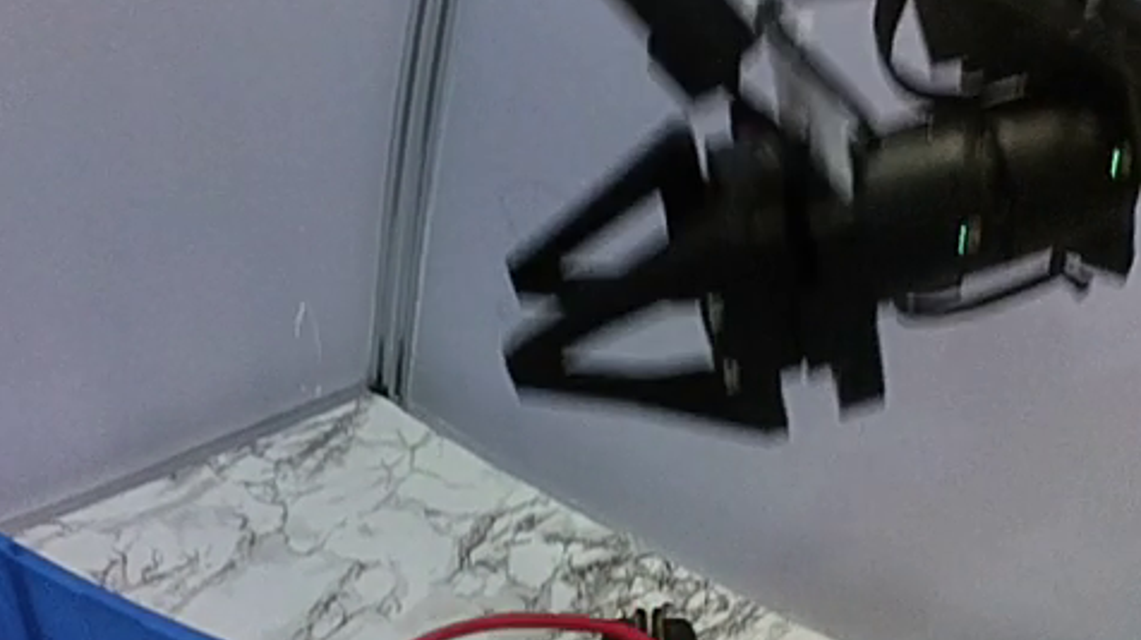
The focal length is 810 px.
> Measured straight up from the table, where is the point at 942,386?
20.0 centimetres
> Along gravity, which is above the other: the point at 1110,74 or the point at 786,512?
the point at 1110,74
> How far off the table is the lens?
42.0 centimetres
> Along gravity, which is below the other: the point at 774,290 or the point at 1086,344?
the point at 1086,344
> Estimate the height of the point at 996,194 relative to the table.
38.6 centimetres
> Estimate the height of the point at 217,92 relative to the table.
29.8 centimetres
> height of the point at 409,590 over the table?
0.0 centimetres
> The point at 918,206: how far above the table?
37.8 centimetres
